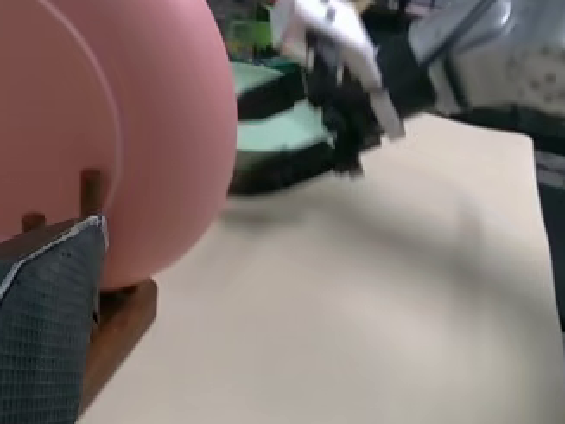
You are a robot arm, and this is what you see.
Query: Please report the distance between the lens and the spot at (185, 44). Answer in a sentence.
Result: From where the picture was taken, the spot at (185, 44) is about 23.2cm away.
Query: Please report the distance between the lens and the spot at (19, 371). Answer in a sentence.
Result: From where the picture was taken, the spot at (19, 371) is about 7.2cm away.
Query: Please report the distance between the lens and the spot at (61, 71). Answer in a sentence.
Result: From where the picture was taken, the spot at (61, 71) is about 24.2cm away.
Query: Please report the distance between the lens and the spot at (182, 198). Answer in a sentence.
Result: From where the picture was taken, the spot at (182, 198) is about 26.3cm away.
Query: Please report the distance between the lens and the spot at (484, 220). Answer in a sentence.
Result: From where the picture was taken, the spot at (484, 220) is about 48.4cm away.
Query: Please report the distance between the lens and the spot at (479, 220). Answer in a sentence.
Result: From where the picture was taken, the spot at (479, 220) is about 48.3cm away.
